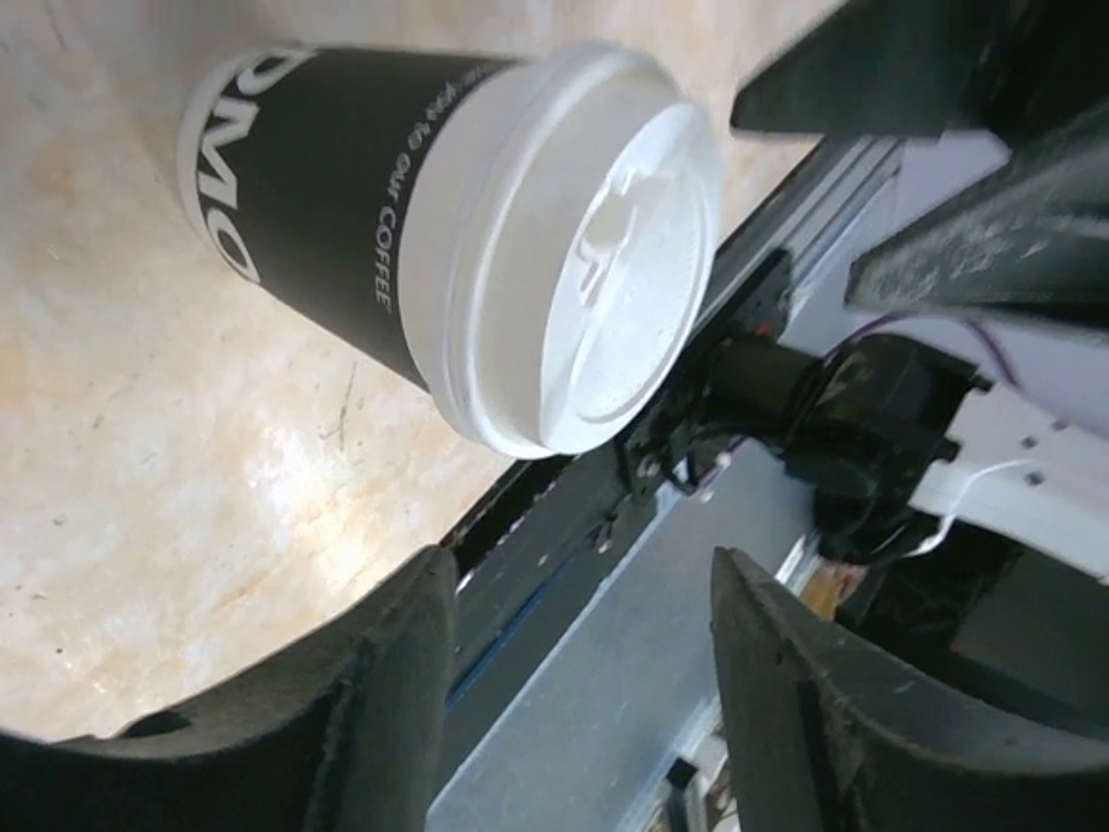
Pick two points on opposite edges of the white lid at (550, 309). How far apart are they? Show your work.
Real size ≈ 8.1 cm
Opposite edges: (498, 448), (647, 58)
Size in pixels = √((647 - 498)² + (448 - 58)²) = 417 px
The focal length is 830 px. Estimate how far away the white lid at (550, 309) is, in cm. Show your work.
Distance = focal length × real size / size in pixels = 830 × 8.1 / 417 = 16.1 cm
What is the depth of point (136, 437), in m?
0.23
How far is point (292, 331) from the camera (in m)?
0.26
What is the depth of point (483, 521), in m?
0.39
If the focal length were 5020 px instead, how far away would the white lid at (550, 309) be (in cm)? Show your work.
Distance = focal length × real size / size in pixels = 5020 × 8.1 / 417 = 97.5 cm
